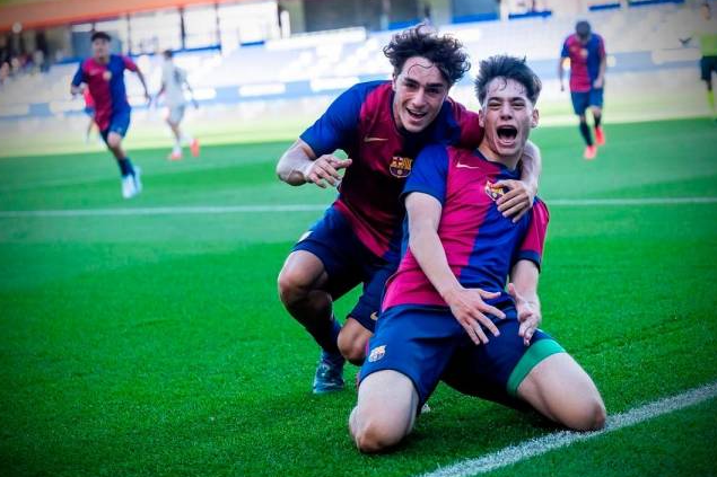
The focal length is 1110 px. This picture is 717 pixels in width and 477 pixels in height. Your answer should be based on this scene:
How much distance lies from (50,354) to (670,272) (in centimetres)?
493

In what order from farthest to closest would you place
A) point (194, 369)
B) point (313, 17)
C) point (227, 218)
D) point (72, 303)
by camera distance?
point (313, 17), point (227, 218), point (72, 303), point (194, 369)

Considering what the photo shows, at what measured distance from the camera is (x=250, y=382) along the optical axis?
6.66m

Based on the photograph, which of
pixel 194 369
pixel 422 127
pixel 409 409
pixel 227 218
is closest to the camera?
pixel 409 409

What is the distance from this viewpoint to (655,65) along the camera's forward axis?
35.6m

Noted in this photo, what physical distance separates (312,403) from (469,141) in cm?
170

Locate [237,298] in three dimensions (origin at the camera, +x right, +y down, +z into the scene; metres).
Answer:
(-1.03, 0.51, 9.42)

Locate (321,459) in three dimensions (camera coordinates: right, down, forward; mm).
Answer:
(-169, 1007, 5043)

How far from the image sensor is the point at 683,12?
37.0 metres

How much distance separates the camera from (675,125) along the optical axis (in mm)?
23290

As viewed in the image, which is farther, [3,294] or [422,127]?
[3,294]

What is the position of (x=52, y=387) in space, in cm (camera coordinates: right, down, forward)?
(-189, 92, 683)

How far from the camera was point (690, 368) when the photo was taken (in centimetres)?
612

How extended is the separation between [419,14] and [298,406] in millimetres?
52799

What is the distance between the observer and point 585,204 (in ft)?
44.8

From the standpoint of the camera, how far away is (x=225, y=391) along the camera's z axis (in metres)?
6.49

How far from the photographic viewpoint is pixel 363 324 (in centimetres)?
621

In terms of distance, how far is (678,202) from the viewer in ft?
42.7

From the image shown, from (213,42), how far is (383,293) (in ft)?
180

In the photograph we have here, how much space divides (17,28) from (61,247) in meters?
55.4

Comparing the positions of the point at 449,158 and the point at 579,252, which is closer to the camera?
the point at 449,158

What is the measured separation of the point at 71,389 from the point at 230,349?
1.23 metres
